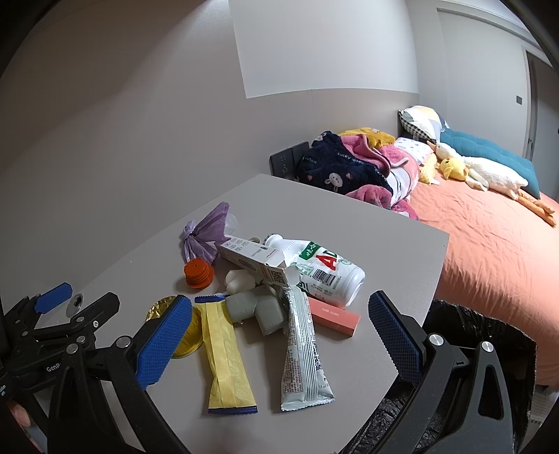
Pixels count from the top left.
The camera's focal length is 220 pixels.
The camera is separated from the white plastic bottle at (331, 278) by 0.230 m.
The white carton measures 0.038 m across.
